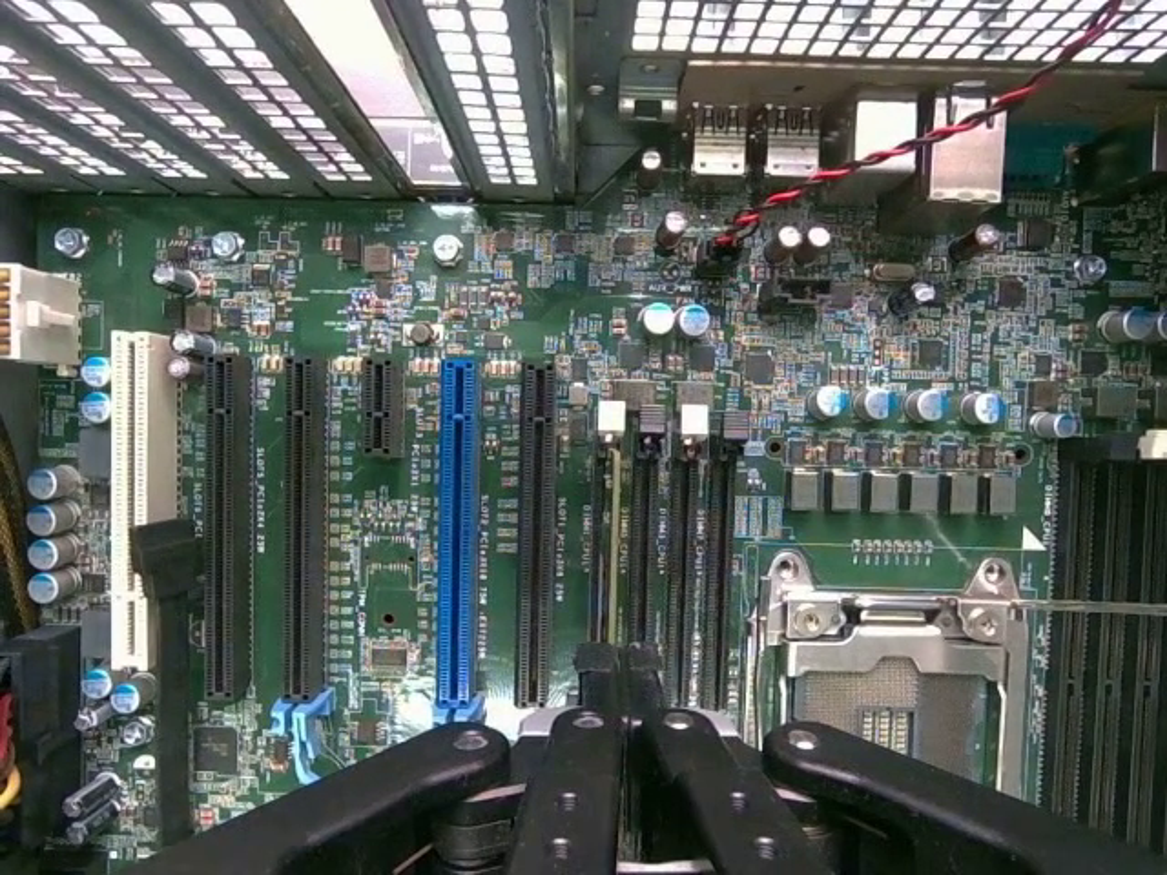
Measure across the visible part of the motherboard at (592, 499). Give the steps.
Physical size ≈ 26.4 cm
Endpoints: (82, 514), (1056, 486)
Apparent size = √((1056 − 82)² + (514 − 486)²) = 974 px
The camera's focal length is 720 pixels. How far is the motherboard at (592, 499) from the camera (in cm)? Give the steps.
Depth = focal length × physical size ÷ apparent size = 720 × 26.4 ÷ 974 = 19.5 cm
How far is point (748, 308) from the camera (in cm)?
19.2
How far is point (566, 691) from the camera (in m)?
0.194
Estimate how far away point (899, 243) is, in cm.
19.1
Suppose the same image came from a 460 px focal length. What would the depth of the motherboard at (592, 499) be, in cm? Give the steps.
Depth = focal length × physical size ÷ apparent size = 460 × 26.4 ÷ 974 = 12.5 cm
